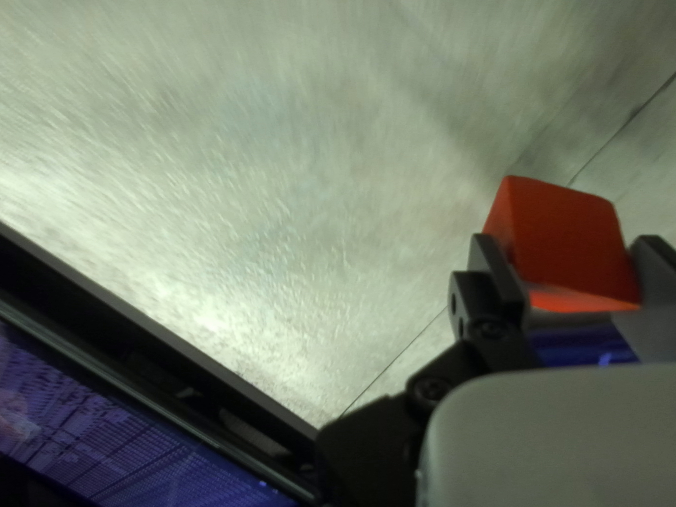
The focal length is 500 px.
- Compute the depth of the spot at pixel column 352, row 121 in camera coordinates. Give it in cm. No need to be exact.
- Looks like 21 cm.
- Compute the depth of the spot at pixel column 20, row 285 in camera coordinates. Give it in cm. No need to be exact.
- Looks like 22 cm.
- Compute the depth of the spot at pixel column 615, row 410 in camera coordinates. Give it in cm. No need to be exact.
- Looks like 7 cm.
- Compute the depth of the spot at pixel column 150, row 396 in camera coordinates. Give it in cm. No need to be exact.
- Looks like 22 cm.
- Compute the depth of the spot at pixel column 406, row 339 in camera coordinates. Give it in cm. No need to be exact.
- Looks like 24 cm.
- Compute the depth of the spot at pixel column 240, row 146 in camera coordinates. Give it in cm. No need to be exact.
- Looks like 21 cm.
